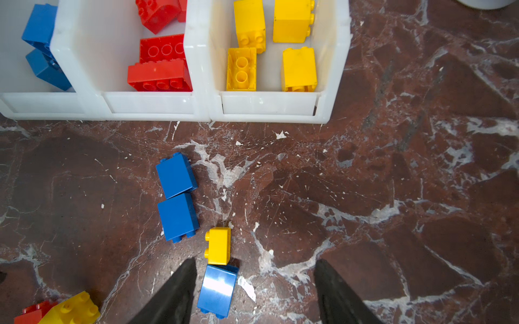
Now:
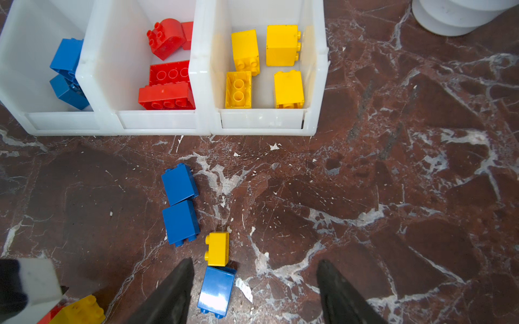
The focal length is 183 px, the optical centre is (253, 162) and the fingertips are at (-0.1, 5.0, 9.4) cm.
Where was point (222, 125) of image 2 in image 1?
[223, 110]
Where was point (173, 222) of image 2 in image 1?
[170, 216]
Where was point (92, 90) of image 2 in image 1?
[71, 67]
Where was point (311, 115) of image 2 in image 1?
[325, 100]
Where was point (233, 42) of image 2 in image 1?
[236, 13]
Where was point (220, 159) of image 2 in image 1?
[221, 149]
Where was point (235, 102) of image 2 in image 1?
[237, 84]
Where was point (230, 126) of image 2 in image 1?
[232, 111]
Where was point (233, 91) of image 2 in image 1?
[236, 70]
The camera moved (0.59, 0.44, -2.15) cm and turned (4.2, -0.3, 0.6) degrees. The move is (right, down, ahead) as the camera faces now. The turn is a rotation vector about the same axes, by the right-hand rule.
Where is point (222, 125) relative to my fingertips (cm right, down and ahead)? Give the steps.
Match in image 1: (223, 110)
Lens distortion: small
With the camera's turn undone = (223, 110) rotated by (-4.2, 0.3, -0.6) degrees = (224, 125)
Shift in x = 224 - 222 = 2 px, too small to triangulate
Depth: about 20.7 cm
Right of the camera: about -3.4 cm
Down from the camera: about -3.9 cm
From the fingertips = (right, down, depth) - fingertips = (-3.4, -3.9, 20.7) - (-0.1, 5.0, 9.4) = (-3.3, -8.9, 11.3) cm
Would closing now pinch that exact spot? no
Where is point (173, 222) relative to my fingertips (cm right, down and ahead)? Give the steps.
Match in image 1: (170, 216)
Lens distortion: small, but non-square pixels can throw off triangulation
Depth: about 21.1 cm
Right of the camera: about -9.2 cm
Down from the camera: about 6.4 cm
From the fingertips = (right, down, depth) - fingertips = (-9.2, 6.4, 21.1) - (-0.1, 5.0, 9.4) = (-9.1, 1.4, 11.7) cm
Would closing now pinch that exact spot? no
